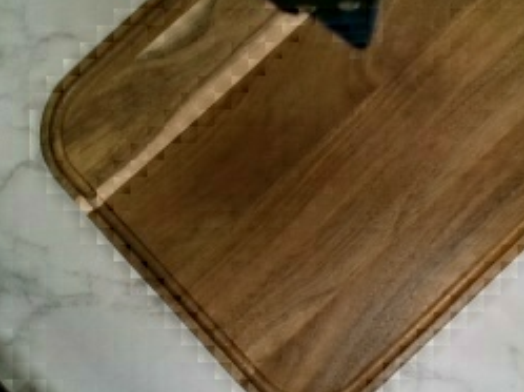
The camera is 45 centimetres above the countertop.
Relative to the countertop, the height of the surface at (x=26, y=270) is 0 centimetres.
